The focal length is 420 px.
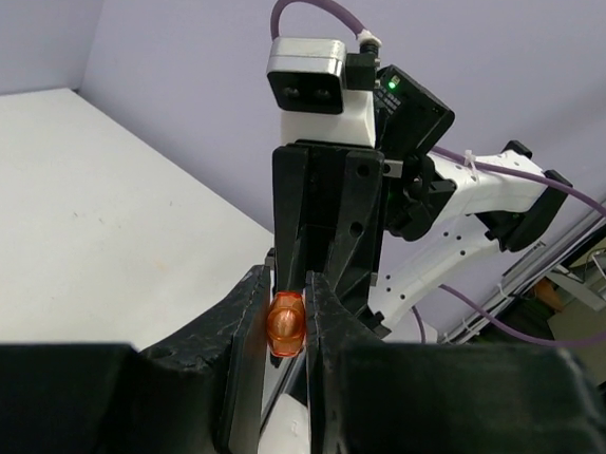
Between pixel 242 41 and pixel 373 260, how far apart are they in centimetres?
66.4

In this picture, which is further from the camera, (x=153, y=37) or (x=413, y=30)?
(x=153, y=37)

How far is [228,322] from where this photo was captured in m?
0.094

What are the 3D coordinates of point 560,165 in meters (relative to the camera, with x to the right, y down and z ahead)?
(0.443, -0.106, 0.709)

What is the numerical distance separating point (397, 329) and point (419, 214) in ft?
1.807

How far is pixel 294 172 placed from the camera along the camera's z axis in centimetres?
24.3

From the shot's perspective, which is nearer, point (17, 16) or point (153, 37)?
point (17, 16)

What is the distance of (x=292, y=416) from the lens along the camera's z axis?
0.565 metres

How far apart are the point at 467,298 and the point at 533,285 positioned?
0.424 feet

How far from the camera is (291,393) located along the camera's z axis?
59.7 cm

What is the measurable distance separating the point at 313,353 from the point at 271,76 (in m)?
0.182

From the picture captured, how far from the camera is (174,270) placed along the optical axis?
2.157ft

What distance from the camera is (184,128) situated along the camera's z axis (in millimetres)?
894

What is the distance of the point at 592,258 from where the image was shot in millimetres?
679

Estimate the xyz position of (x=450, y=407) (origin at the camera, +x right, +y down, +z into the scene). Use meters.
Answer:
(0.011, 0.014, 0.031)

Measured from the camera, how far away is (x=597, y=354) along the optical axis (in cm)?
310.0

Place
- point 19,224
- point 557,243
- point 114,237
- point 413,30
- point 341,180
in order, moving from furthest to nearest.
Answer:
point 557,243 → point 413,30 → point 114,237 → point 19,224 → point 341,180

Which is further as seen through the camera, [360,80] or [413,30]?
[413,30]

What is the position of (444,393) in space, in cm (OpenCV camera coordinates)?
(1.1, 1.3, 3.2)

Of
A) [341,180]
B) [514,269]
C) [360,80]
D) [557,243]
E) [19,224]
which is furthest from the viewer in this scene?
[514,269]

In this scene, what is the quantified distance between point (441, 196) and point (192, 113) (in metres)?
0.646

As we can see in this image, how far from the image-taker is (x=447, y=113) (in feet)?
0.983

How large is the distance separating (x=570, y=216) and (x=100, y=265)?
31.06 inches
